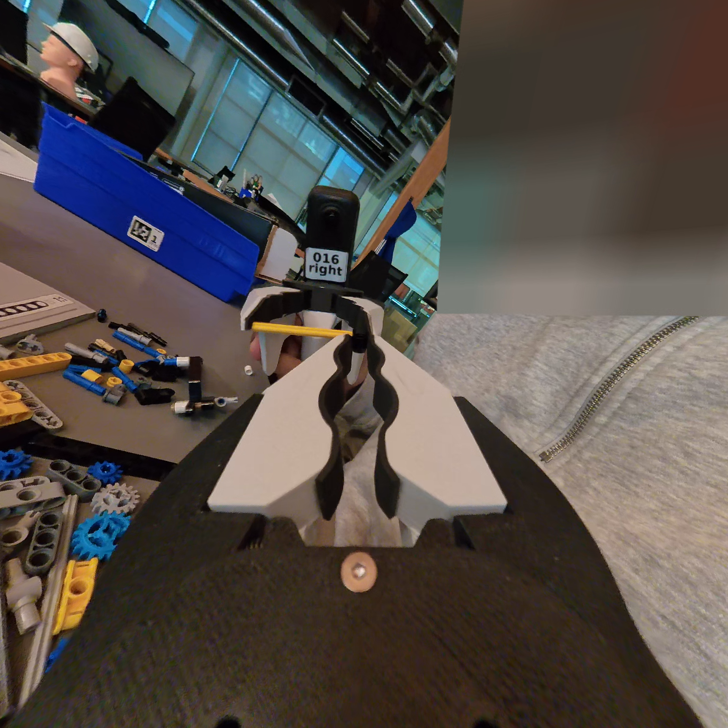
Operator: Give me the depth of the spot at pixel column 73, row 87. Use cm.
Robot: 205 cm
Operator: What's the distance from my viewpoint to the spot at pixel column 344, row 94 in cm?
Robot: 411 cm
Operator: How far is the spot at pixel column 414, row 118 from me, looking through this camera in cm?
Robot: 357 cm
Operator: quick check: the spot at pixel column 320, row 706 or the spot at pixel column 152, row 22 closer to cam?
Robot: the spot at pixel column 320, row 706
Operator: the depth at the spot at pixel column 641, row 494 in cm?
Robot: 15 cm
Operator: distance camera the spot at pixel column 126, row 406
Use cm.
Robot: 20 cm
Operator: Judging from the image, how far is the spot at pixel column 152, row 22 from the spot at pixel column 126, row 406 in cm?
Robot: 752 cm
